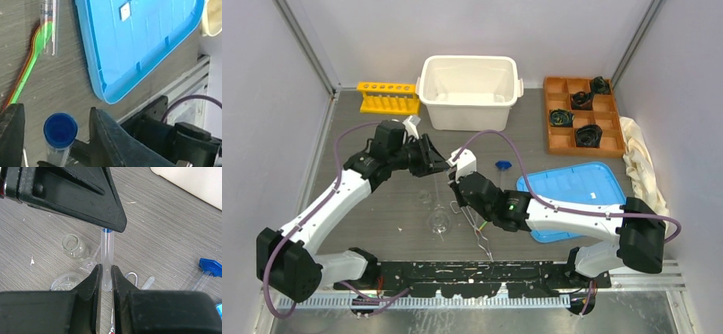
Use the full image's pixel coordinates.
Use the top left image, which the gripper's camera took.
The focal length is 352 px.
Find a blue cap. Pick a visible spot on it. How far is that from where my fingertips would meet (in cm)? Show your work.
Where the fingertips would meet: pixel (55, 111), depth ≈ 14.9 cm
Blue cap: pixel (60, 127), depth ≈ 13.8 cm
Forward = object depth - fingertip depth = 13.8 - 14.9 = -1.1 cm
Right of the fingertips ≈ 0.2 cm
Down from the fingertips ≈ 0.5 cm
Straight-line distance = √(forward² + right² + down²) = √((-1.1)² + 0.2² + 0.5²) = 1.2 cm
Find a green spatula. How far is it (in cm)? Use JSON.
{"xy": [28, 66], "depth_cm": 38.7}
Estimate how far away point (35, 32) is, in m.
0.390
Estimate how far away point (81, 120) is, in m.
0.492
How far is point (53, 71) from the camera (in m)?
0.428
